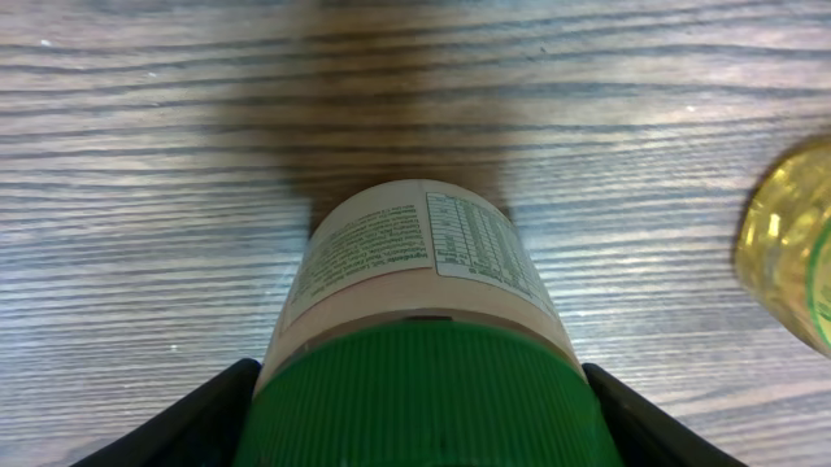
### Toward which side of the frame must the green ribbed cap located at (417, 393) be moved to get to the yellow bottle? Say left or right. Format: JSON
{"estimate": "right"}

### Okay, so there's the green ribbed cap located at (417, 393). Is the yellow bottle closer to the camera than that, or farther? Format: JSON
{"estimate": "farther"}

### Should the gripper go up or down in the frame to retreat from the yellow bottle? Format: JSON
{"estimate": "down"}

